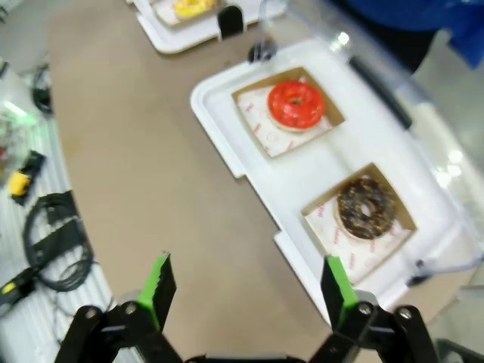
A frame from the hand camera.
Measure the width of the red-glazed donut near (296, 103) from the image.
9.0 centimeters.
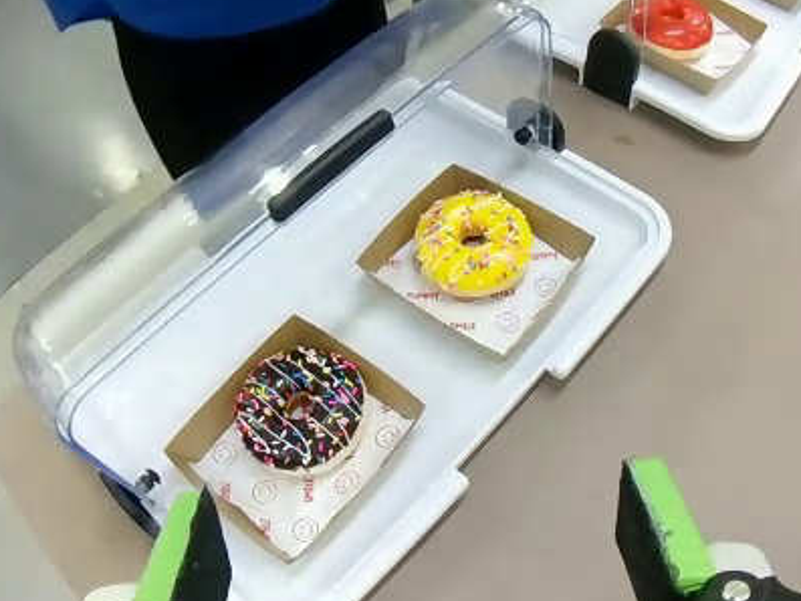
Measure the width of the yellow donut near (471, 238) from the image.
9.0 centimeters.
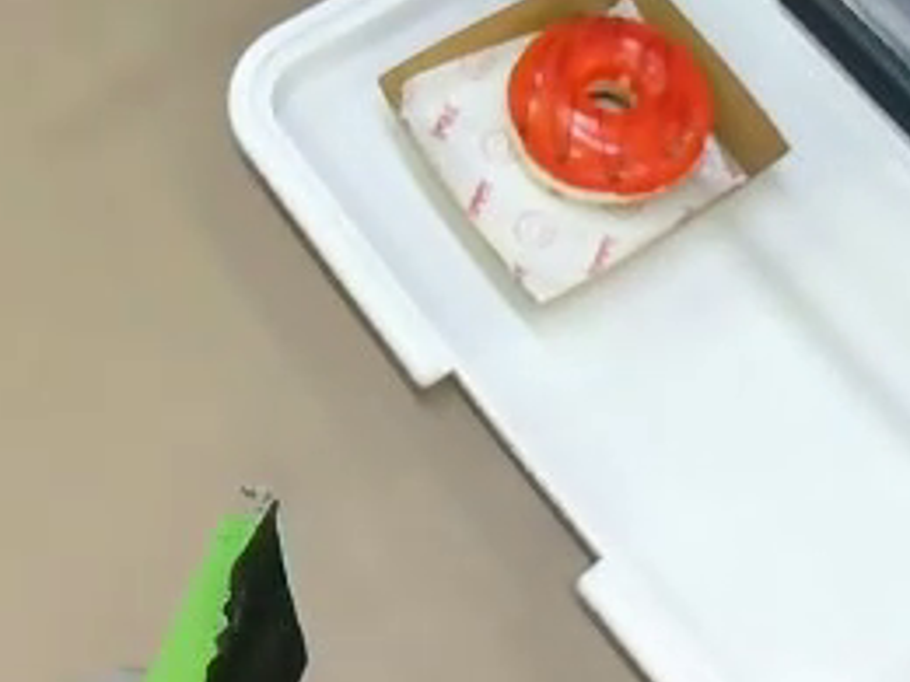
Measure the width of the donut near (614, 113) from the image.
9.1 centimeters.
